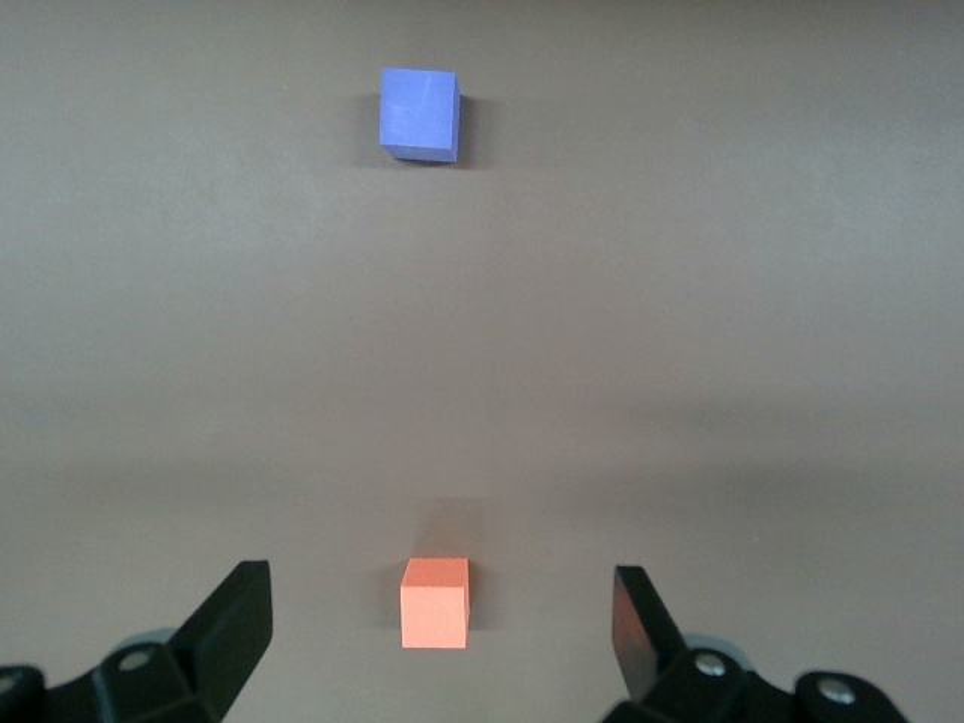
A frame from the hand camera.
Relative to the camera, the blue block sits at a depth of 47.4 centimetres.
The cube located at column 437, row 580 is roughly 6.4 centimetres across.
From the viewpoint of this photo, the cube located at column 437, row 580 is 56.0 centimetres away.
